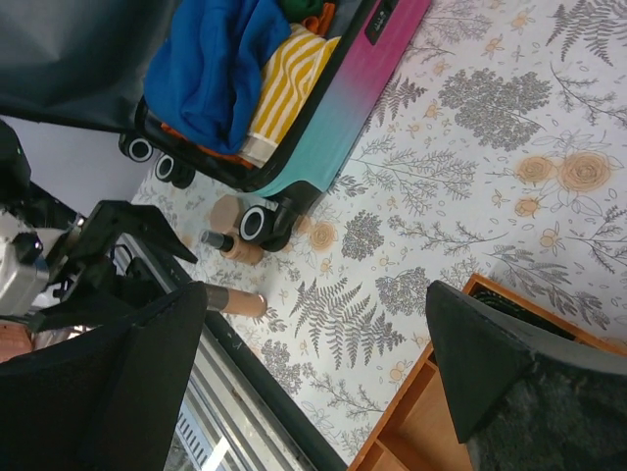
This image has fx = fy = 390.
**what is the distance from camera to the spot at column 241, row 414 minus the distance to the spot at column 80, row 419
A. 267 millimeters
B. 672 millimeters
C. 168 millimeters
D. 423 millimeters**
D

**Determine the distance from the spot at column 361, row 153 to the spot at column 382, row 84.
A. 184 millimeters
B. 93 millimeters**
B

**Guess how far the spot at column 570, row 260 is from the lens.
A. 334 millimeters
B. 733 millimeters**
A

